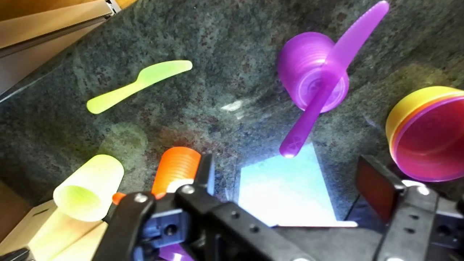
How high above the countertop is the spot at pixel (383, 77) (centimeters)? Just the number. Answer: 0.0
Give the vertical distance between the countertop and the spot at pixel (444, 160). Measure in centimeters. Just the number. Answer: 3.9
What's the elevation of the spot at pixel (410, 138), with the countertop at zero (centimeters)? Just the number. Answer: 1.8
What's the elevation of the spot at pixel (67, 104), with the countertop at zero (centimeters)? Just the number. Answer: 0.0
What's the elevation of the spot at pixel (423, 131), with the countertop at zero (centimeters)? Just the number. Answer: 1.8
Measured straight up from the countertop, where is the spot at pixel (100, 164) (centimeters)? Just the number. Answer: 2.8
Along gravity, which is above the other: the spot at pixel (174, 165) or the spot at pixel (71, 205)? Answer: spot at pixel (71, 205)
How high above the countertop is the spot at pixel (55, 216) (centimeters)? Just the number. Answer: 5.7
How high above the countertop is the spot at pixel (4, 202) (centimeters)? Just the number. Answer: 2.3
